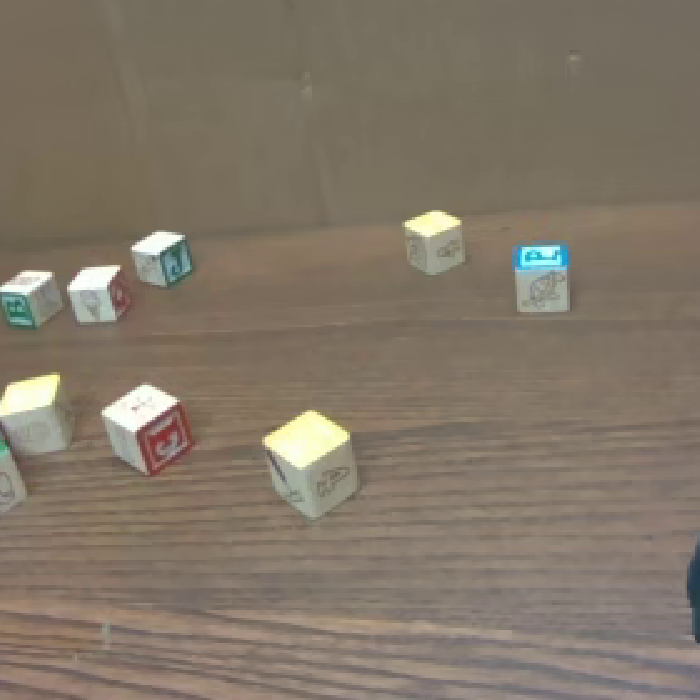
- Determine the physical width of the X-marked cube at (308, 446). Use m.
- Close to 0.040 meters.
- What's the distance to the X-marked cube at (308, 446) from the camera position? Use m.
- That's 0.355 meters.
